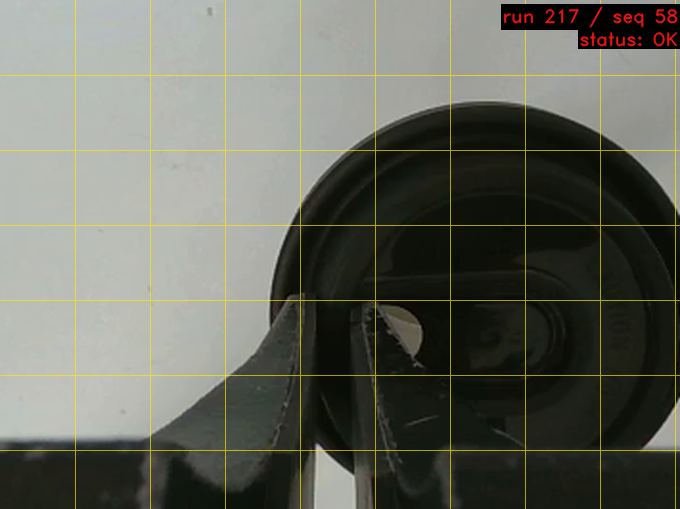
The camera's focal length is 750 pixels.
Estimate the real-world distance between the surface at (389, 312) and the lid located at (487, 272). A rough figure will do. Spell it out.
two centimetres

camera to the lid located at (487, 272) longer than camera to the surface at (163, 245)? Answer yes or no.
no

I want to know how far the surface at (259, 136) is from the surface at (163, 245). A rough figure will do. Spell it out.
seven centimetres

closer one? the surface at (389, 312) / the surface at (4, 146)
the surface at (389, 312)

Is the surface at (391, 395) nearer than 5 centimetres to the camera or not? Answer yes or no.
no

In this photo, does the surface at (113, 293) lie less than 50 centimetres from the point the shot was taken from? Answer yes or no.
yes

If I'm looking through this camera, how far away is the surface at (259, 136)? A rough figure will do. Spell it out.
thirty-seven centimetres

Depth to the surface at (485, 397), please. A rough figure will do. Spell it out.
fifteen centimetres

